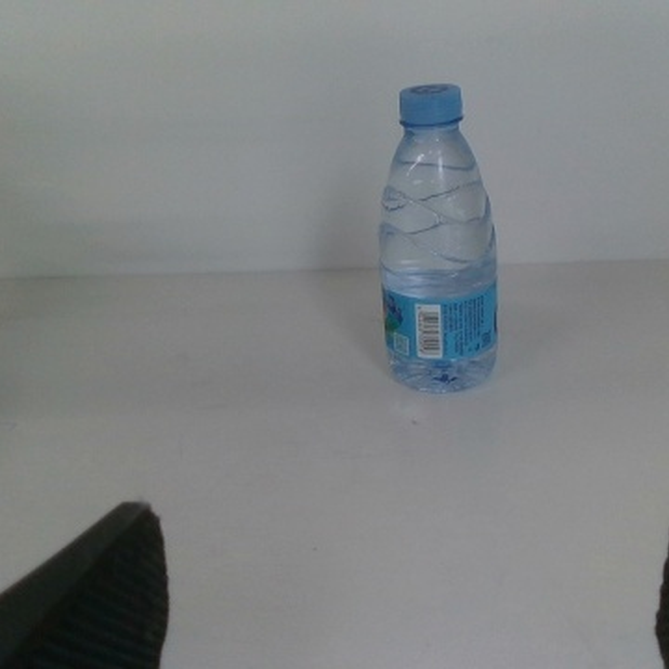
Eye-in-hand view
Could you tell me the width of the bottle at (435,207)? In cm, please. 6.4 cm
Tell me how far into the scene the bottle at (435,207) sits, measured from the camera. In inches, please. 17.5 in
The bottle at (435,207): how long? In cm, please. 17.0 cm
